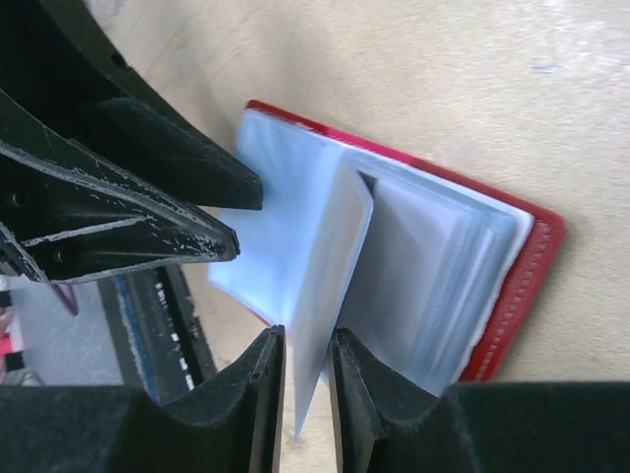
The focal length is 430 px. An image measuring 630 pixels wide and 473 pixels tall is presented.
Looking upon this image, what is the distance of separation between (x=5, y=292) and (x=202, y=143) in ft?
2.364

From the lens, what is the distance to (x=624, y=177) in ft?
0.376

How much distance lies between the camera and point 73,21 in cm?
16.3

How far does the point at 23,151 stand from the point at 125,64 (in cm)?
6.4

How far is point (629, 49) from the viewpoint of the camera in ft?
0.368

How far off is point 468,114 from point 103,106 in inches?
5.58

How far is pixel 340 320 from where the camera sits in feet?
0.583

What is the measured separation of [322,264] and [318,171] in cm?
3.9

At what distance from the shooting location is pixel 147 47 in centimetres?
30.6

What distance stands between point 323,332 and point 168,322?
0.189 m

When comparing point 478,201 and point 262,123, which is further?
point 262,123

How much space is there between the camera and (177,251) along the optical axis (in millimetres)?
169

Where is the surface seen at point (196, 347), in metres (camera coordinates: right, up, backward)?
(-0.082, -0.076, -0.292)

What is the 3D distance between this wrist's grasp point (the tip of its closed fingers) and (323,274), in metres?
0.026

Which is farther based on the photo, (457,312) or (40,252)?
(40,252)

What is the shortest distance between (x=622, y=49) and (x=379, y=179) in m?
0.078

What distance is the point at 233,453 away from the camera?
6.4 cm

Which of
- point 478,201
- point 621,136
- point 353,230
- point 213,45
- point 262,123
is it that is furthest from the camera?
point 213,45

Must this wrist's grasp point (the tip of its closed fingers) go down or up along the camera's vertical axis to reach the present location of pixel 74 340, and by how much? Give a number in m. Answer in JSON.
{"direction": "down", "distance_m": 0.086}

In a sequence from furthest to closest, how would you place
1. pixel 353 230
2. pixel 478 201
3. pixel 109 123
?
pixel 109 123
pixel 353 230
pixel 478 201

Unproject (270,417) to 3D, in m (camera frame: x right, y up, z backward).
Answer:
(-0.012, -0.048, -0.112)

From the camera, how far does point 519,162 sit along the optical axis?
13.3 cm

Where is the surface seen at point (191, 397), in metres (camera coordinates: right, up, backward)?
(-0.024, -0.031, -0.081)

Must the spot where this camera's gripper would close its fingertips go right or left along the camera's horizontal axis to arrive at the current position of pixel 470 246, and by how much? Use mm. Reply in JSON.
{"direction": "right", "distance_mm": 51}

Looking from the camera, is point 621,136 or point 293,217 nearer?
point 621,136

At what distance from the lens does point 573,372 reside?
0.416 ft

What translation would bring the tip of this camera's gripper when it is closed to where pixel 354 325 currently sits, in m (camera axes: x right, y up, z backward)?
(0.019, -0.008, -0.024)
